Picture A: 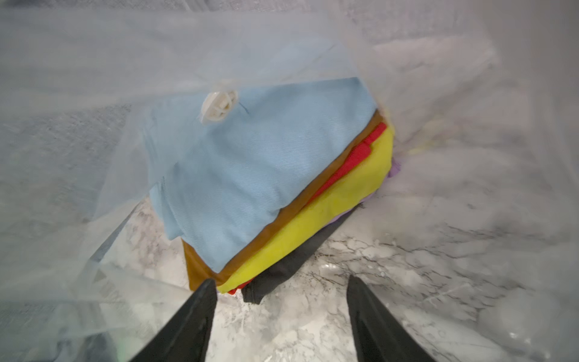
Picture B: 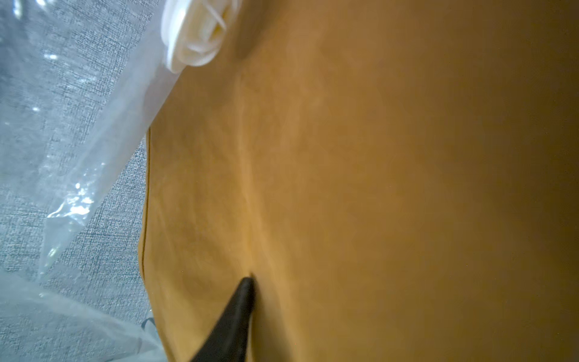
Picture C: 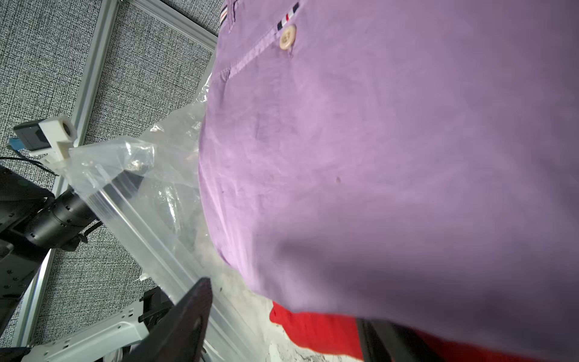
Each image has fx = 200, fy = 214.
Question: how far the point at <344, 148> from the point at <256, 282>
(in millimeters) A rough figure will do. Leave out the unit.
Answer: 79

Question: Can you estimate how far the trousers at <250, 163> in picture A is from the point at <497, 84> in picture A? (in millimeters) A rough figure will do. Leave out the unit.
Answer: 364

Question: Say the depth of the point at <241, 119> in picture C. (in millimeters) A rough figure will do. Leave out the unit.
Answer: 135

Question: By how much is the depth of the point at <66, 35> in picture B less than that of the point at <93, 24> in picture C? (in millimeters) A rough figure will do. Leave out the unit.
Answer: 194

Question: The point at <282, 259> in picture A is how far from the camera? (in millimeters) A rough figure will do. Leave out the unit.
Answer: 239

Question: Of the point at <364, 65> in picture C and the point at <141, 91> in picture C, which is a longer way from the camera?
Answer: point at <141, 91> in picture C

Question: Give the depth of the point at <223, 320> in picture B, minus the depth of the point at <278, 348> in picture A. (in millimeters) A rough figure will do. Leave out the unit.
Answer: -184

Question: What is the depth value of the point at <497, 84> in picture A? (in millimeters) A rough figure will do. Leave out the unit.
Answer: 284

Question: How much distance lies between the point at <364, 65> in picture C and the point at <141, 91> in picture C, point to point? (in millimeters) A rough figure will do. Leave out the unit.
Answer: 824

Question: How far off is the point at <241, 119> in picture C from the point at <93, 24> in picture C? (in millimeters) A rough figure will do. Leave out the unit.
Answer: 802

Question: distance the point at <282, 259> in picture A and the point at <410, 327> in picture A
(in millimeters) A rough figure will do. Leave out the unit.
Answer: 145

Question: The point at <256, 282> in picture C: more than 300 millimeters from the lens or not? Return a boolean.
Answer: false

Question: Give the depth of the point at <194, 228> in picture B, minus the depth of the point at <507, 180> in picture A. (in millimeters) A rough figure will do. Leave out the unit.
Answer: -101

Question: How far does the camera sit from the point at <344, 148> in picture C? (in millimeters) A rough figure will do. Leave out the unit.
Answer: 75

